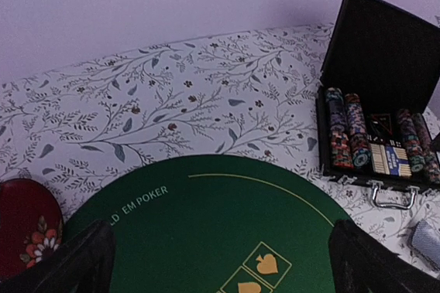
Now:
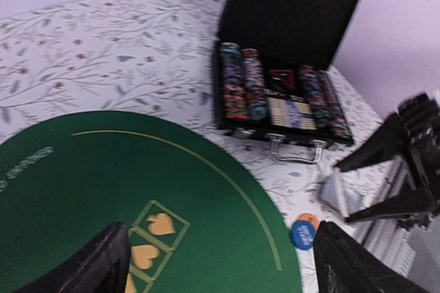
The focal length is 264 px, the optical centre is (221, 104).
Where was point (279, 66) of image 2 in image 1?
[378, 110]
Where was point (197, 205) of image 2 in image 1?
[301, 247]
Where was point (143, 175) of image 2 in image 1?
[254, 217]
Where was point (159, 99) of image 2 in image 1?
[269, 144]
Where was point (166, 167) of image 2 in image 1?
[275, 211]
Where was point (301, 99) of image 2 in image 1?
[398, 144]
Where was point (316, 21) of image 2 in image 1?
[413, 63]
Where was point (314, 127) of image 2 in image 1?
[409, 172]
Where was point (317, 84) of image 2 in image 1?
[413, 128]
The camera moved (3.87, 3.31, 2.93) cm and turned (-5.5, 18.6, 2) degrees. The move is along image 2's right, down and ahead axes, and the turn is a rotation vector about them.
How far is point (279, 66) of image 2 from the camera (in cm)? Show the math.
Match in image 1: (378, 110)
Lens distortion: too large to triangulate
Depth ≈ 55.5 cm
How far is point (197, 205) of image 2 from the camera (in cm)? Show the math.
Match in image 1: (301, 247)
Lens distortion: too large to triangulate
Depth ≈ 33.1 cm
